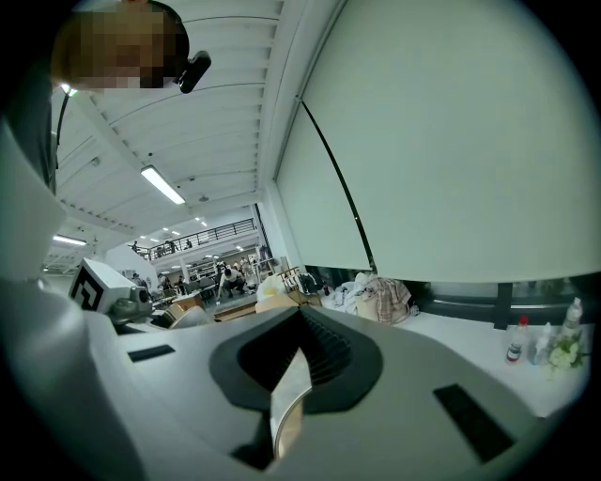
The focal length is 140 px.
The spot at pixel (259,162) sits 2452 mm from the camera.
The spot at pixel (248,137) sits 1890 mm from the camera.
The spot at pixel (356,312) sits 1031 mm from the camera.
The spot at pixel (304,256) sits 2524 mm from the camera.
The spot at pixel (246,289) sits 3939 mm from the camera.
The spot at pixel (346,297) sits 1162 mm from the camera.
